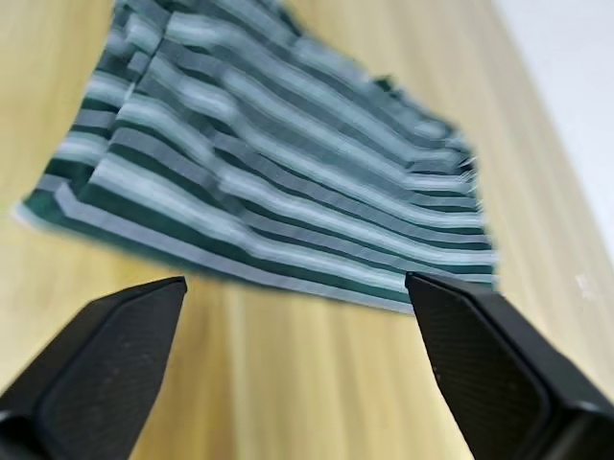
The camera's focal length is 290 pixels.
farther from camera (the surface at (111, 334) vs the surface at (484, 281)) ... surface at (484, 281)
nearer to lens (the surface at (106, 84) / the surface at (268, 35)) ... surface at (106, 84)
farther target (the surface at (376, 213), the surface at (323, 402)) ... surface at (376, 213)
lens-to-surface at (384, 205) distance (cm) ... 25.7
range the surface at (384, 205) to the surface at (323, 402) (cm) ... 16.4
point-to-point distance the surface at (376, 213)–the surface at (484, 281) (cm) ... 14.3
